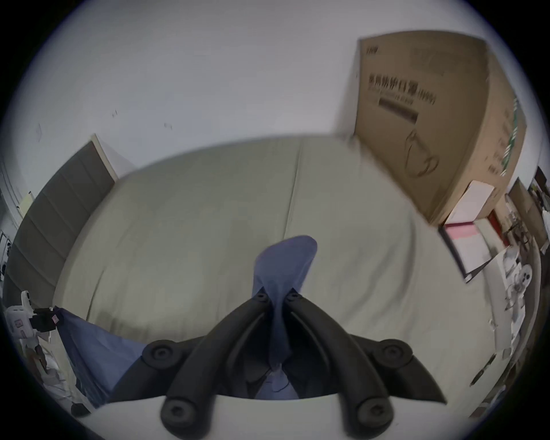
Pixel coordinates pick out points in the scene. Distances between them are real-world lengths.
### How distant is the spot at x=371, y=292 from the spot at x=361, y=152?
545 millimeters

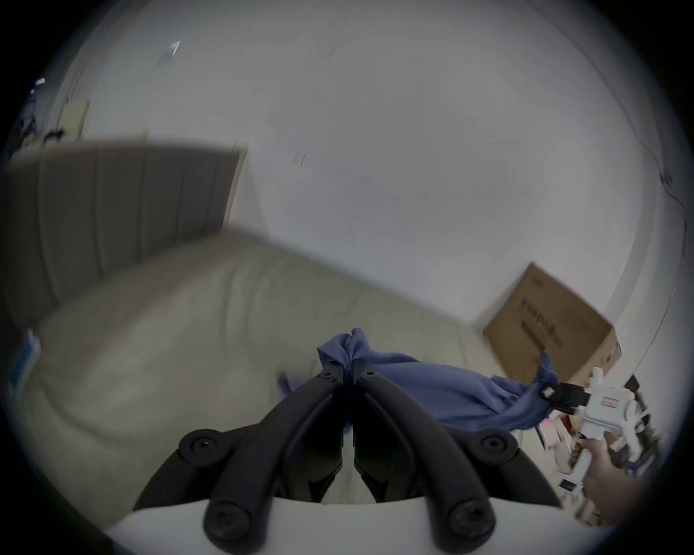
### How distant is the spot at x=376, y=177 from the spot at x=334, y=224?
269 millimeters

